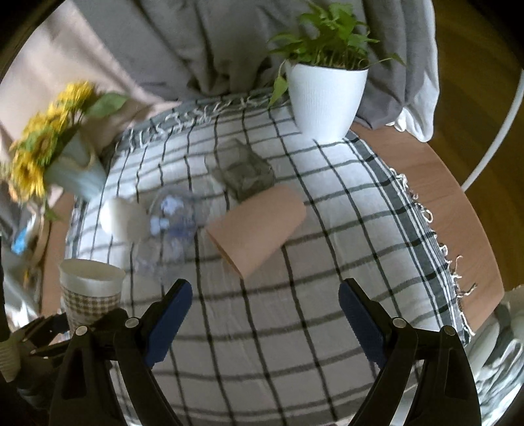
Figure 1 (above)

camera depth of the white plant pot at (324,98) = 26.1 cm
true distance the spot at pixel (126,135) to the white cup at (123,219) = 30.4 cm
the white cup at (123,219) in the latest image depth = 24.7 cm
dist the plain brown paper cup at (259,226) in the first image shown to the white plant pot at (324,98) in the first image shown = 22.8 cm
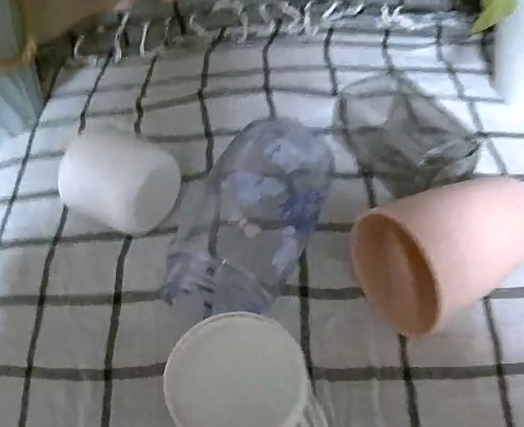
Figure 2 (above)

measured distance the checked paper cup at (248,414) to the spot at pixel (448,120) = 24.7 cm
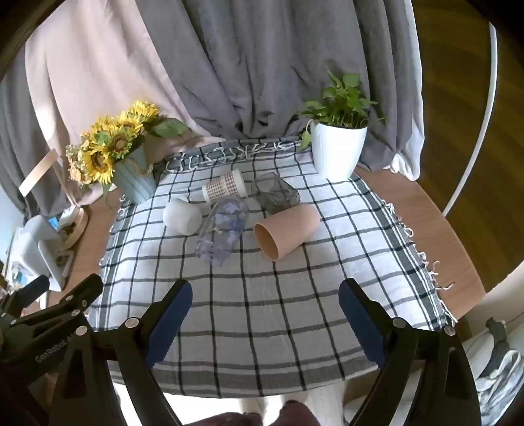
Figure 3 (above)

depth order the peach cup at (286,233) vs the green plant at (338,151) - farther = The green plant
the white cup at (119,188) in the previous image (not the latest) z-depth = 28.4 cm
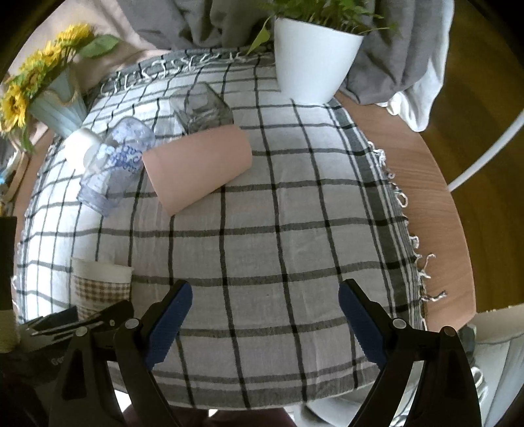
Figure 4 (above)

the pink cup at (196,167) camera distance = 17.7 cm
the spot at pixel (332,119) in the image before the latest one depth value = 41.5 cm
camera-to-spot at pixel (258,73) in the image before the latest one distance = 42.2 cm
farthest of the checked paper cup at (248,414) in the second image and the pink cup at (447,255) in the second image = The pink cup
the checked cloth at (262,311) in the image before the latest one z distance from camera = 30.0 cm
